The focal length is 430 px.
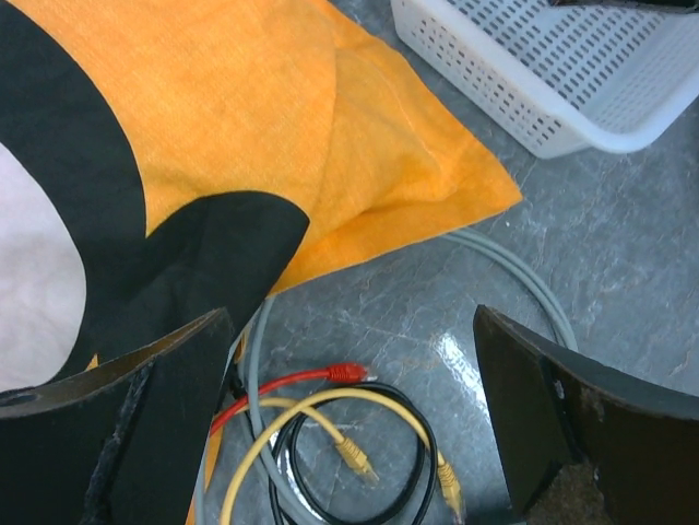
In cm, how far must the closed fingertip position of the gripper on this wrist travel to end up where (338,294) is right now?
20.7

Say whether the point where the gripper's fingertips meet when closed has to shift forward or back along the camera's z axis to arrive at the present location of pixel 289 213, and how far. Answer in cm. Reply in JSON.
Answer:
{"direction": "forward", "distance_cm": 10.9}

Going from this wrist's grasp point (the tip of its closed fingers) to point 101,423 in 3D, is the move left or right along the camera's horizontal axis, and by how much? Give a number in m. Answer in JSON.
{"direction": "left", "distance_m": 0.043}

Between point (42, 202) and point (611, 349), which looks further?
point (611, 349)

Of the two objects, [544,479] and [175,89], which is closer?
[544,479]

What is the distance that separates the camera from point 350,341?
34.8 cm

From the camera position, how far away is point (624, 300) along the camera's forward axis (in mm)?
372

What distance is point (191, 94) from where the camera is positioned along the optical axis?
8.83 inches

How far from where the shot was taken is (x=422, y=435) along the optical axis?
0.324 metres

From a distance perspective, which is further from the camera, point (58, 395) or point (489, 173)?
point (489, 173)

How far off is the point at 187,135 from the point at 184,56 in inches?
1.62

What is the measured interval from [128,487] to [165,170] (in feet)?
0.578

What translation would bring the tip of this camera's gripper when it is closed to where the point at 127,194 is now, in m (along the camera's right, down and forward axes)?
(-0.116, -0.055, 0.069)

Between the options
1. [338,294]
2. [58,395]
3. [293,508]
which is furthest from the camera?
[338,294]

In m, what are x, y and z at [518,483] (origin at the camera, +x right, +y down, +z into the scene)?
(0.042, 0.057, 0.111)

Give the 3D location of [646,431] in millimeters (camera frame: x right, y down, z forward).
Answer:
(43, 24, 62)

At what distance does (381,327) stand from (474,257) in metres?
0.101

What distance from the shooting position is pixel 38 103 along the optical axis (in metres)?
0.206

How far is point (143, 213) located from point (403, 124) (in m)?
0.223

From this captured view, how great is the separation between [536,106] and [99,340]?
0.312m

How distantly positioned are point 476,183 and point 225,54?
230 millimetres

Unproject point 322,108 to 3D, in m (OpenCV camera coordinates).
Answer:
(-0.021, -0.097, 0.267)

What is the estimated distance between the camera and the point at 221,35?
9.11 inches

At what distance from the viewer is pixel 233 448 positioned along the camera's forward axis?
0.325 metres

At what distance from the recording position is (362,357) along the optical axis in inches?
13.64

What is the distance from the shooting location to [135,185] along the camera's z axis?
0.219m

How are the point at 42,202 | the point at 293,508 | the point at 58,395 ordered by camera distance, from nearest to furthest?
1. the point at 58,395
2. the point at 42,202
3. the point at 293,508
